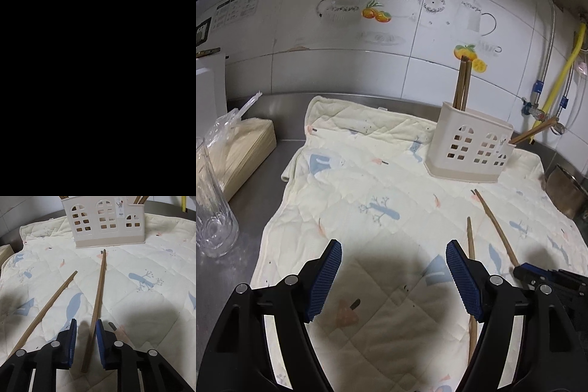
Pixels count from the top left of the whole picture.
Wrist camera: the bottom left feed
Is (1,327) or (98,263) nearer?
(1,327)

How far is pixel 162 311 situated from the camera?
0.444ft

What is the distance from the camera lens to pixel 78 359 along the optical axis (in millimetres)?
110

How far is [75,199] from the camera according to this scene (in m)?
0.19

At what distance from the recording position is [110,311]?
0.15 meters

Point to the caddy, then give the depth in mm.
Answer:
[104,221], 232 mm

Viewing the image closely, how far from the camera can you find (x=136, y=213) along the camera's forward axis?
21.2cm

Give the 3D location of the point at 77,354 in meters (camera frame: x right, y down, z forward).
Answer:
(-0.021, 0.067, 0.115)

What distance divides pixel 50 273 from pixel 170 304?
0.768 feet

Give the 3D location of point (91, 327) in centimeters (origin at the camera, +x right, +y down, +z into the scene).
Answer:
(-0.7, 4.1, 13.4)

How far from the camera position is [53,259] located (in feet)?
0.90

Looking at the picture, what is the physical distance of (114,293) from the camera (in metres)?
0.17

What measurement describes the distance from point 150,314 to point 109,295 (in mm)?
64

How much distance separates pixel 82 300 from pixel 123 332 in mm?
75

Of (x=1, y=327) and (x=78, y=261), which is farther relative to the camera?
(x=78, y=261)

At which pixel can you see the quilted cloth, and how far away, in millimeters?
(169, 256), 217 millimeters

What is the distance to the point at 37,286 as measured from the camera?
0.686 feet

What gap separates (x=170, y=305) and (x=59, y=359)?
5.90 inches

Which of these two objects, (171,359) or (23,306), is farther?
(23,306)
